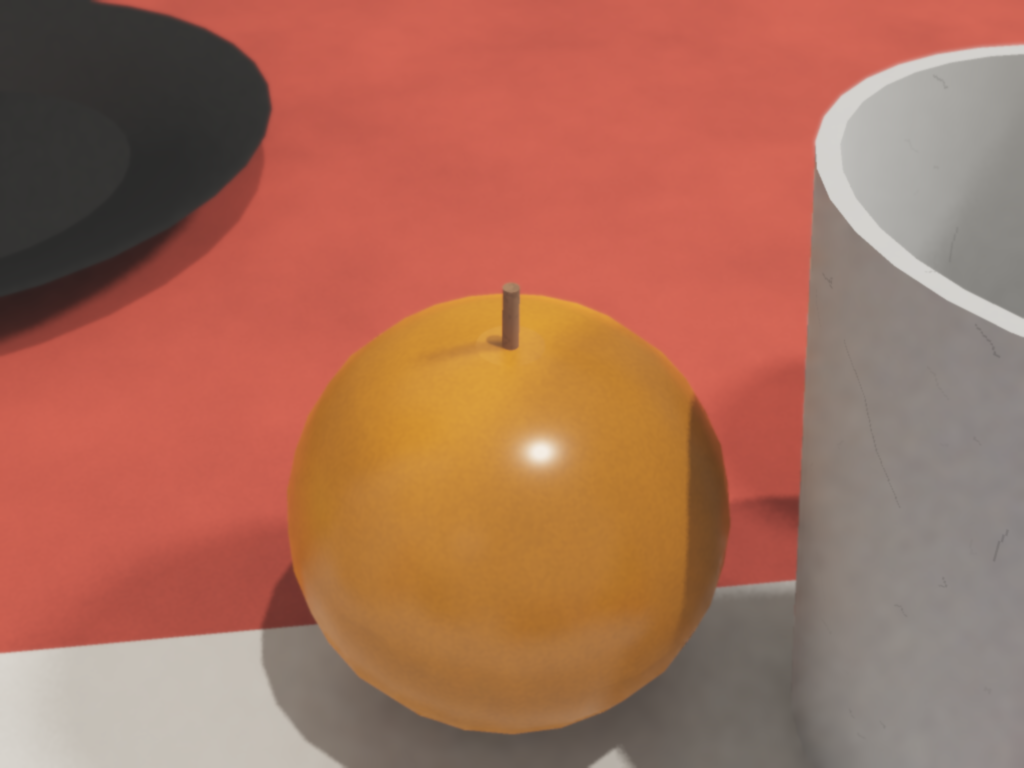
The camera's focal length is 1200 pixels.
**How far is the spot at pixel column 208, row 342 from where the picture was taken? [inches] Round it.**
11 inches

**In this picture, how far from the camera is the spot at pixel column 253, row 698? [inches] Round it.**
8 inches

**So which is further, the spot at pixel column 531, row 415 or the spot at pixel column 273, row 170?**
The spot at pixel column 273, row 170

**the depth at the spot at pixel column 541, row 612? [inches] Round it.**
6 inches

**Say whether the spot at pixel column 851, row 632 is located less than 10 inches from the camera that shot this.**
Yes

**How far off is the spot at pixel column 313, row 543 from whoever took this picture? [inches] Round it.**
7 inches

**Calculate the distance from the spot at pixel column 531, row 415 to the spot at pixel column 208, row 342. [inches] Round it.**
6 inches

